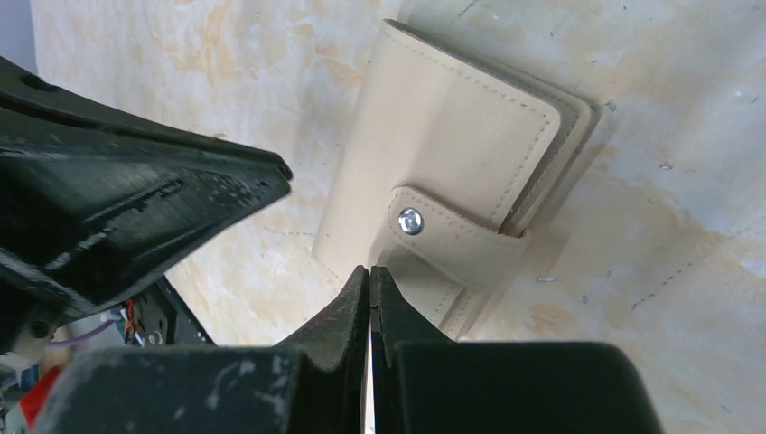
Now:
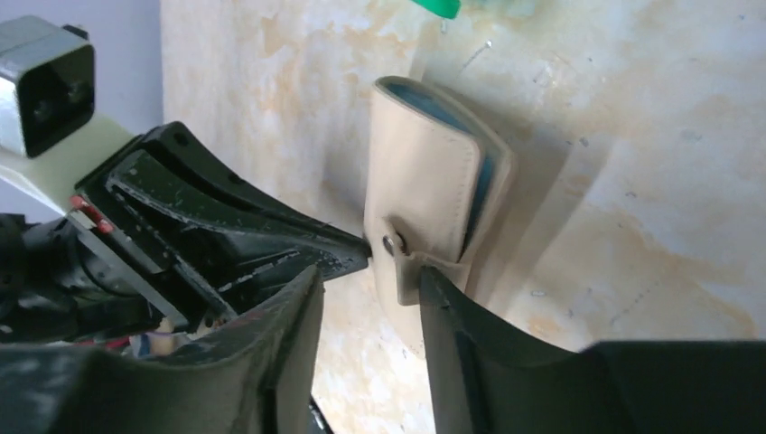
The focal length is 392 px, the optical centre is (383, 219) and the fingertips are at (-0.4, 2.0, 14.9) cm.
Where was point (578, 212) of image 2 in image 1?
[600, 187]
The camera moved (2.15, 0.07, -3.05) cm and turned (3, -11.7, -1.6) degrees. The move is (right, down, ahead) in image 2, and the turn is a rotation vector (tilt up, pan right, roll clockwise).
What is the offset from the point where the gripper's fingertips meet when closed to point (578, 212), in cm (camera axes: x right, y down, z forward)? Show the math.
Same point in image 1: (600, 187)
Lens distortion: small
Corrected for the turn = (600, 187) rotated by (-3, 11.7, 1.6) degrees = (720, 213)
Shift in x = 720 - 578 = 142 px
Pixels from centre = 720 - 383 = 337 px
Depth = (focal length * move right - pixels from centre * move ahead) / shift = (392 * 2.15 - 337 * (-3.05)) / 142 = (842.8 - (-1027.85)) / 142 = 1870.65 / 142 = 13.2 cm
Right of the camera = (x - centre x) * depth / focal length = (578 - 383) * 13.2 / 392 = 6.6 cm
Down from the camera = (y - centre y) * depth / focal length = (212 - 219) * 13.2 / 392 = -0.2 cm
From the fingertips = (right, down, depth) - fingertips = (6.6, -0.2, 13.2) - (-0.4, 2.0, 14.9) = (7.0, -2.2, -1.7) cm
Between the fingers? no
